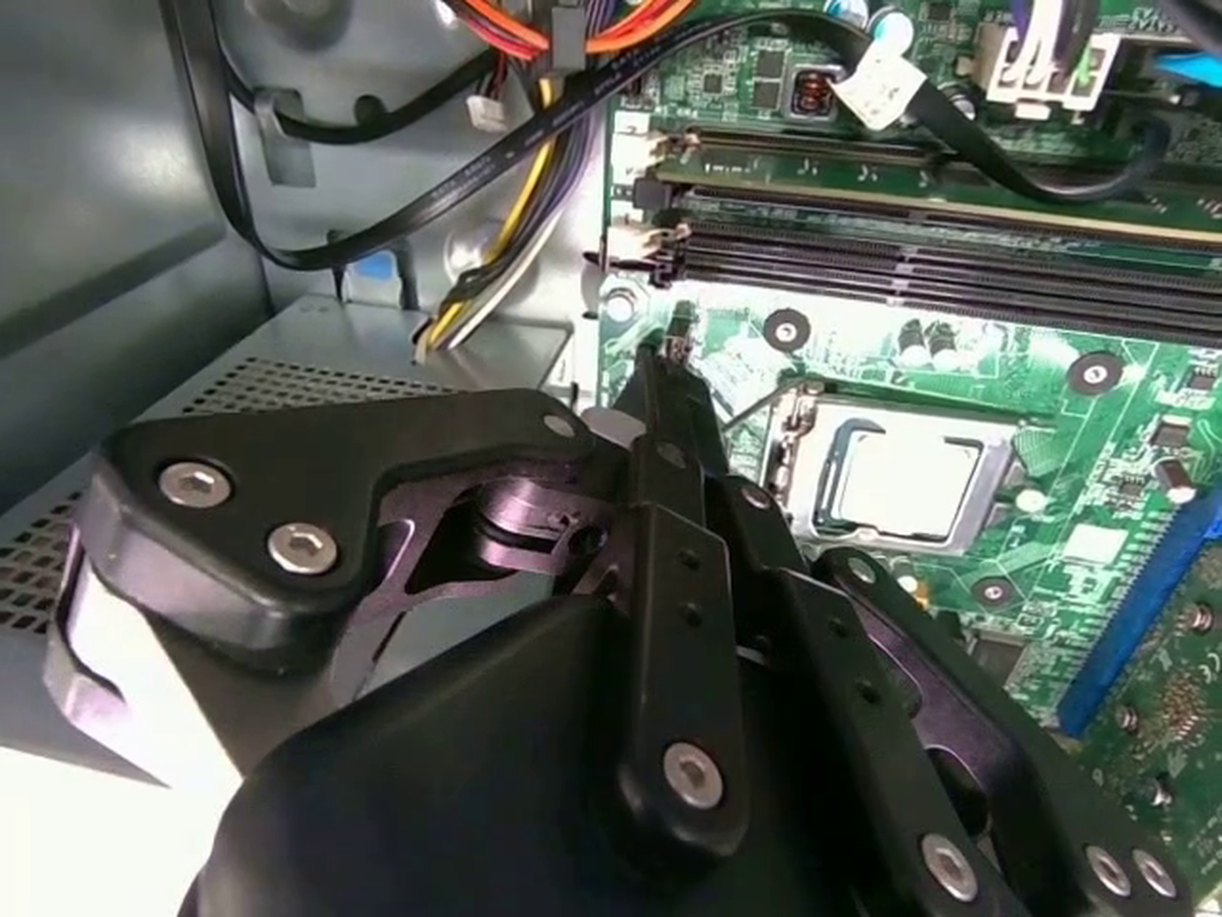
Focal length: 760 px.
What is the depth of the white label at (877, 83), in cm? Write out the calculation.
True span ≈ 1.2 cm
Endpoints: (859, 65), (903, 108)
Span in pixels = √((903 − 859)² + (108 − 65)²) = 62 px
Depth = focal length × true span / span in pixels = 760 × 1.2 / 62 = 14.7 cm
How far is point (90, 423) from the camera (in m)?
0.180
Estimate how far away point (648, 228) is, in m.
0.176
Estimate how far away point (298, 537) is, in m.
0.072
